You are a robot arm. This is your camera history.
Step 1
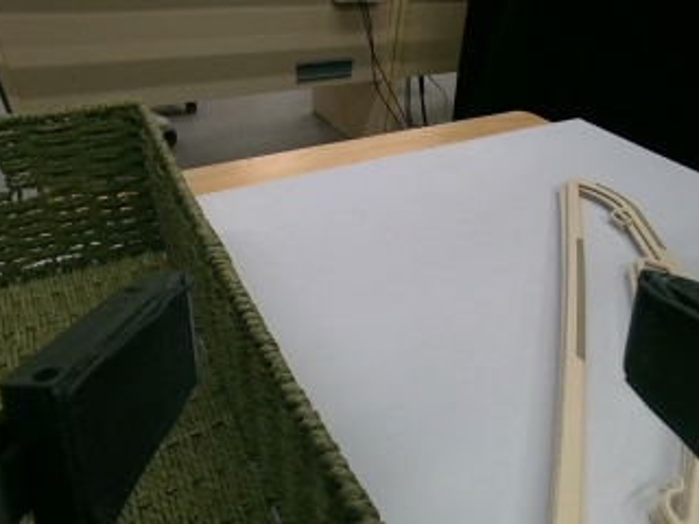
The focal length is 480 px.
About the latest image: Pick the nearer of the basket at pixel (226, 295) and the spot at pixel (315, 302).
the basket at pixel (226, 295)
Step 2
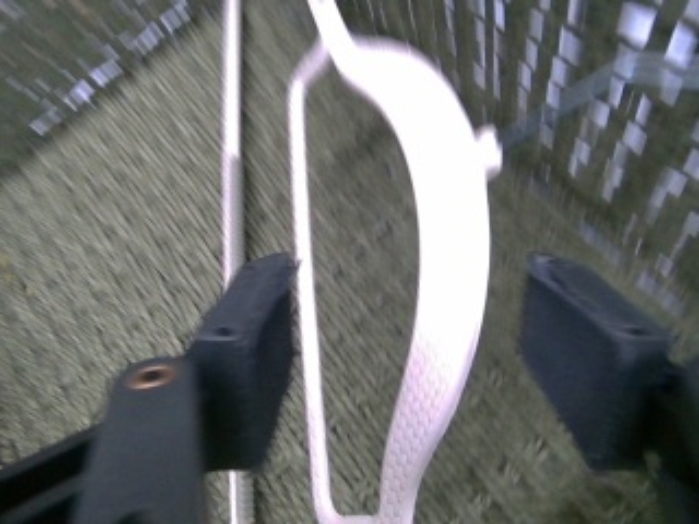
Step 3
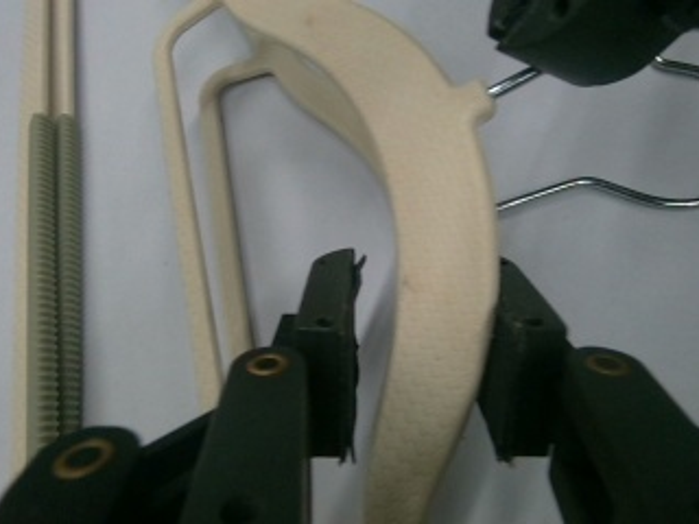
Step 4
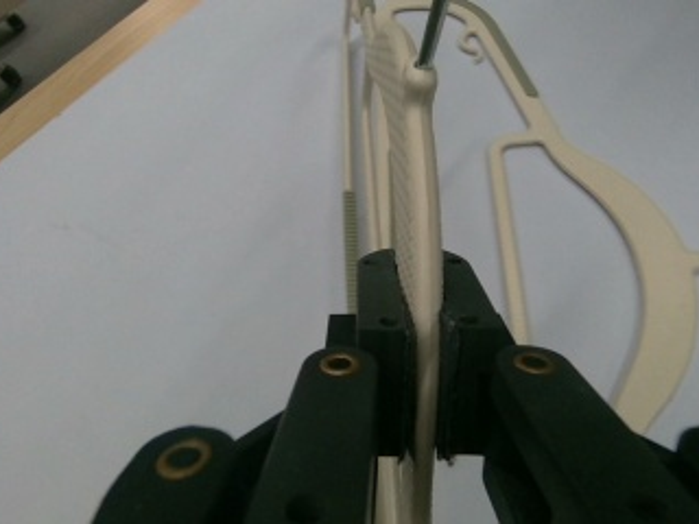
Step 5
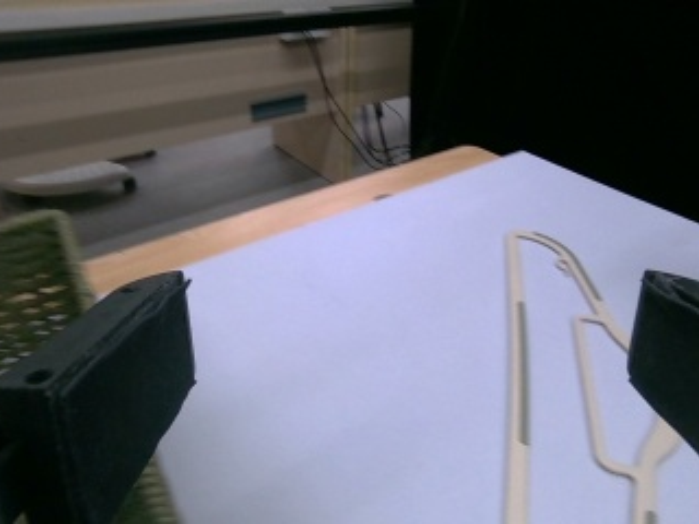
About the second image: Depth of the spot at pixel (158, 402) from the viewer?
0.065 meters
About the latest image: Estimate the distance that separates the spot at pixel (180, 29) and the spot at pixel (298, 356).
0.906 meters
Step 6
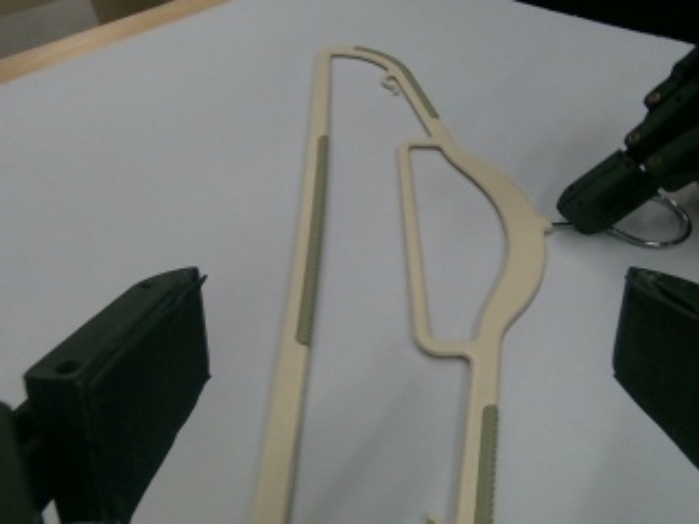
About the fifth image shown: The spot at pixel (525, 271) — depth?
0.469 meters
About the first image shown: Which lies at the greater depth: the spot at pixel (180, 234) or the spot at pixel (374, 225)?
the spot at pixel (374, 225)
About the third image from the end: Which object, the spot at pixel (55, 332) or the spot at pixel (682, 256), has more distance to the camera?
the spot at pixel (55, 332)
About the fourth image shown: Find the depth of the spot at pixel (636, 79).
0.231 meters
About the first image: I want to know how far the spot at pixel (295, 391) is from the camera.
0.147 meters
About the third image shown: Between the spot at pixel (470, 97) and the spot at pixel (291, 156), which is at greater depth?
the spot at pixel (291, 156)
